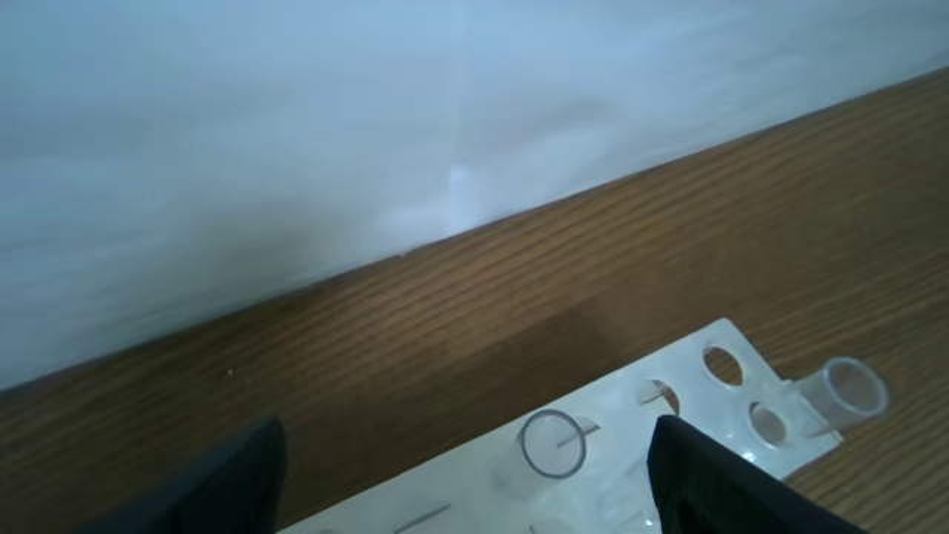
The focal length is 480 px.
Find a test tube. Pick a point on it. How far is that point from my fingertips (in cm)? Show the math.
Where the fingertips would meet: at (465, 446), depth ~ 9.6 cm
Test tube: at (544, 454), depth ~ 15.7 cm
Ahead = object depth - fingertip depth = 15.7 - 9.6 = 6.1 cm
Right of the fingertips ~ 2.6 cm
Down from the fingertips ~ 2.5 cm
Distance = sqrt(ahead**2 + right**2 + down**2) = sqrt(6.1**2 + 2.6**2 + 2.5**2) = 7.1 cm
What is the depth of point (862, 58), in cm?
38.6
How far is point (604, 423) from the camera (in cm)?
16.3
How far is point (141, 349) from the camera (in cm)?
26.7
